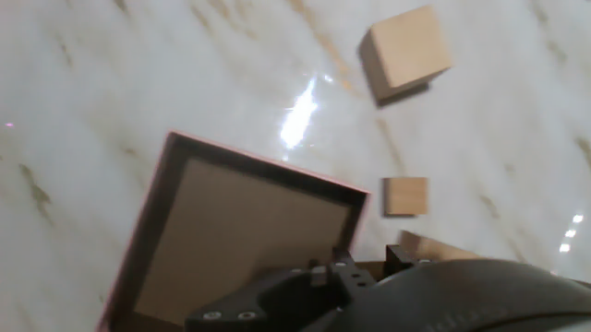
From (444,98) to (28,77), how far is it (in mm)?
349

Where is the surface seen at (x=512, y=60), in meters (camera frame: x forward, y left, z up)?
(0.362, -0.183, 0.093)

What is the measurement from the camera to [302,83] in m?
0.355

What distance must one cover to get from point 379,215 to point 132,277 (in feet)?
0.667

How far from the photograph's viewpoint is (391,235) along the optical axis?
356mm

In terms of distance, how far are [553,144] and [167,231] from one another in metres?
0.337

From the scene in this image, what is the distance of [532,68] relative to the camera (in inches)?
14.28

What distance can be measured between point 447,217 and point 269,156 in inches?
6.33

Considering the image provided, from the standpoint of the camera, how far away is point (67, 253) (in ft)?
1.127

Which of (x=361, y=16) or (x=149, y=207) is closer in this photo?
(x=149, y=207)

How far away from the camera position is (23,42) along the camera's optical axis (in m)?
0.346

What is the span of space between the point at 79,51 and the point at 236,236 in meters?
0.201

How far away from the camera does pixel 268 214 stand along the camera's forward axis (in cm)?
34.9

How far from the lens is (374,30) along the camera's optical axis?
12.17 inches

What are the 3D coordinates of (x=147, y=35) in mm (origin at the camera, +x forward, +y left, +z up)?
(350, 129, 111)

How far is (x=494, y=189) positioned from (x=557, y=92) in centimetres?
10.1

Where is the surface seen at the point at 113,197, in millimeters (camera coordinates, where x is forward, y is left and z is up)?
(346, 156, -25)

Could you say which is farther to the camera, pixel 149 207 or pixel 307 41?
pixel 307 41

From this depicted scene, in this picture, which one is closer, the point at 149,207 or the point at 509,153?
the point at 149,207

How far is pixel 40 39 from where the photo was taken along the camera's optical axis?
1.136 ft

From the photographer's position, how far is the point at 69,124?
1.135 ft
